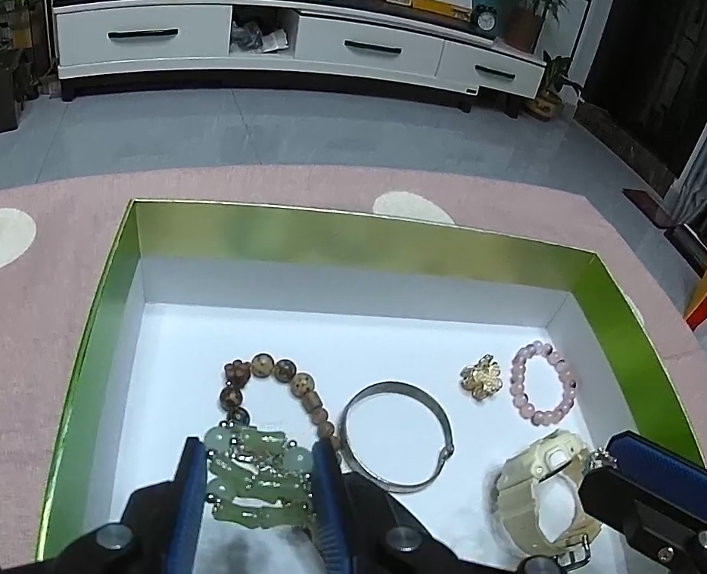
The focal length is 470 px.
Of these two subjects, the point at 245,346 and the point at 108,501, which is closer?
the point at 108,501

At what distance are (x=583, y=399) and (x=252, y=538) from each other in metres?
0.218

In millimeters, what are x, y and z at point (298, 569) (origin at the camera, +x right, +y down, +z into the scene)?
(-18, 116, 166)

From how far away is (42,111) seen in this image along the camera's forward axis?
1.270 m

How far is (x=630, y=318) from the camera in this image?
238 millimetres

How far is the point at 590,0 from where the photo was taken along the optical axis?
1.983 meters

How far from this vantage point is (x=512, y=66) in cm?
186.7

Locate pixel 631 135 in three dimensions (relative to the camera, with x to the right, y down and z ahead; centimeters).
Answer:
(163.5, -88.1, 222.6)

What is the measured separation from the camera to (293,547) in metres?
0.172

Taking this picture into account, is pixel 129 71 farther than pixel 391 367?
Yes

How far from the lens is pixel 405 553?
7.3 cm

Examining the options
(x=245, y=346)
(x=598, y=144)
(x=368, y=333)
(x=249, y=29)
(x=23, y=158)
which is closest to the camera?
(x=245, y=346)

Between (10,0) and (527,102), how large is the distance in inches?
91.67

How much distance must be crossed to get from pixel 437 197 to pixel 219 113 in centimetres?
124.0

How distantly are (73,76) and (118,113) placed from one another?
252mm

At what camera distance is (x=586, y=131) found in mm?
2500

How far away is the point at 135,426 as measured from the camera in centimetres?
19.1

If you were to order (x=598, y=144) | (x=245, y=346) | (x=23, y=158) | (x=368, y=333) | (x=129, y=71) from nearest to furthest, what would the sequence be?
(x=245, y=346), (x=368, y=333), (x=23, y=158), (x=129, y=71), (x=598, y=144)

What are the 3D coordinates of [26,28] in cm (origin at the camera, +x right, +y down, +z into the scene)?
(-107.7, -97.3, 115.4)

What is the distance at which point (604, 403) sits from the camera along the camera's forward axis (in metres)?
0.250

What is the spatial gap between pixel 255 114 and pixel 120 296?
1.426 m

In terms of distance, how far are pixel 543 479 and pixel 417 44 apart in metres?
1.812

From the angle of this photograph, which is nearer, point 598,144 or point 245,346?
point 245,346
